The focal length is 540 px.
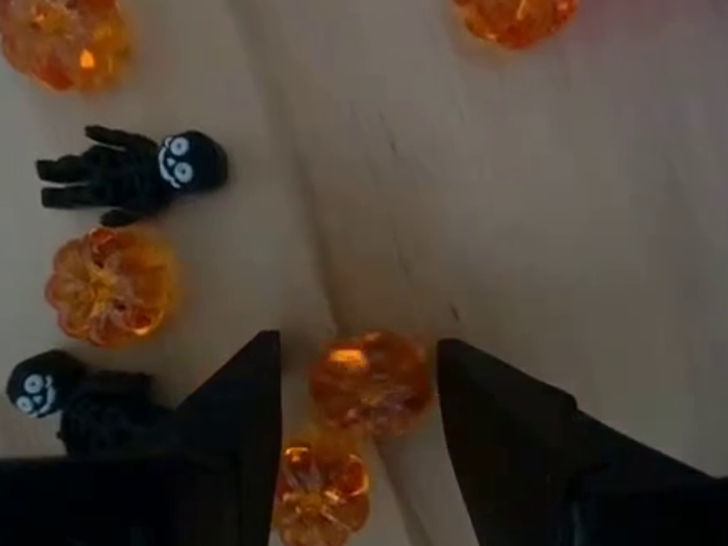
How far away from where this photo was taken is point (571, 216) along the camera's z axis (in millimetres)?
110

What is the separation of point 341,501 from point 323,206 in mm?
59

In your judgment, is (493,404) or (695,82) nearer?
(493,404)

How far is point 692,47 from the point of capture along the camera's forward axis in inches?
4.22

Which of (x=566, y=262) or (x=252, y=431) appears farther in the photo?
(x=566, y=262)

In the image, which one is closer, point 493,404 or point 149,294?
point 493,404

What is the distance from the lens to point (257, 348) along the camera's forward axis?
94mm

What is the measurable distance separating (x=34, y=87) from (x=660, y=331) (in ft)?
0.45

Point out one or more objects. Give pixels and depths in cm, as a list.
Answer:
- orange pumpkin (369, 381): 10.6 cm

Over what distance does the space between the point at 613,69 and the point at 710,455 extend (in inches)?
3.20

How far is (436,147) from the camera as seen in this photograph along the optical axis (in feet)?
0.35

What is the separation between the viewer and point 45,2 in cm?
10.0

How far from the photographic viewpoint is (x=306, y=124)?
0.11 metres

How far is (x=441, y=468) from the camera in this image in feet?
0.38

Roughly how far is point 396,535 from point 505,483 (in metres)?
0.05

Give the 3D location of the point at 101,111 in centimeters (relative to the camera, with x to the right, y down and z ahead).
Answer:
(-5.3, -3.3, 10.7)

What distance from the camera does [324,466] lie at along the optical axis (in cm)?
10.8

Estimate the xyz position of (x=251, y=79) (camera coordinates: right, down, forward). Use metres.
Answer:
(-0.023, -0.039, 0.107)
